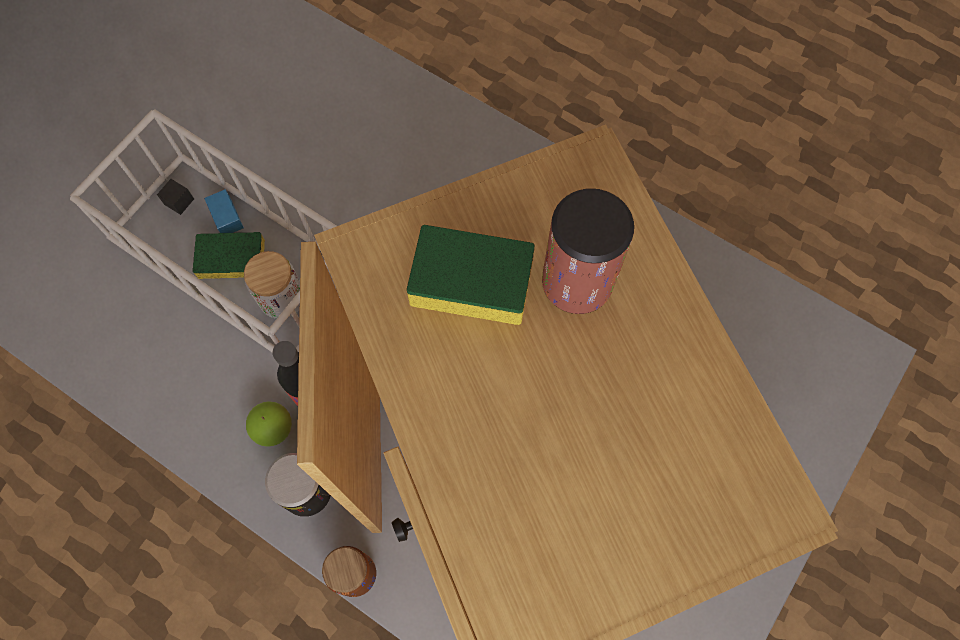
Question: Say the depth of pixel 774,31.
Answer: Approximately 2.55 meters.

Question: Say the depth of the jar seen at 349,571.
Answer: Approximately 1.12 meters.

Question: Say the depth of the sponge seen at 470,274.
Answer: Approximately 0.75 meters.

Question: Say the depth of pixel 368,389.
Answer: Approximately 1.16 meters.

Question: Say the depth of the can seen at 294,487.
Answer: Approximately 1.15 meters.

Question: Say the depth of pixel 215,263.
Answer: Approximately 1.36 meters.

